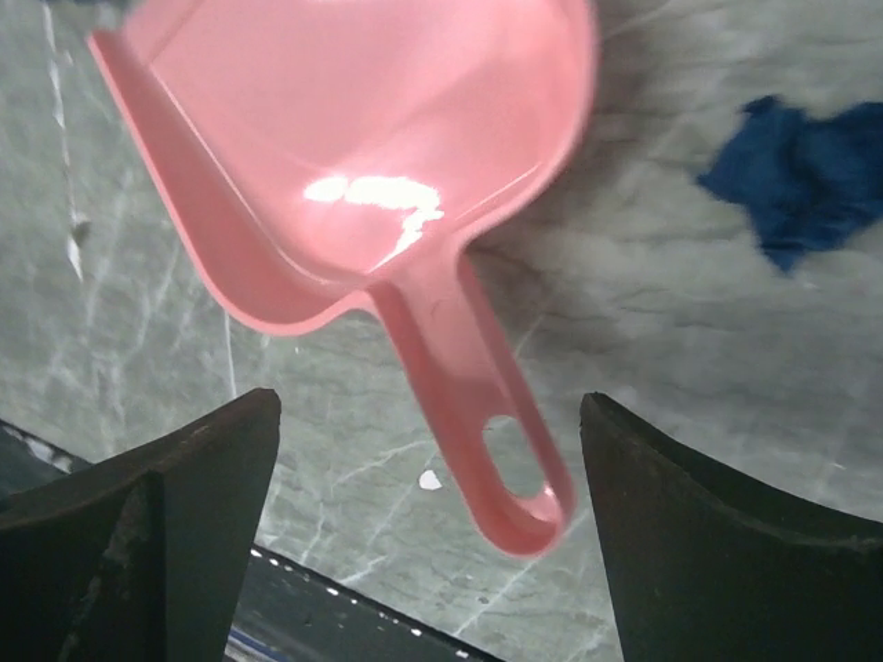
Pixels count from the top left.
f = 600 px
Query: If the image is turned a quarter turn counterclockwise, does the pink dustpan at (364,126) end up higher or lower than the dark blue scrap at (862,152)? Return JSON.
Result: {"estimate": "lower"}
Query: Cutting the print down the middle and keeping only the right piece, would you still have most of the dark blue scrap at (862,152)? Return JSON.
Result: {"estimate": "yes"}
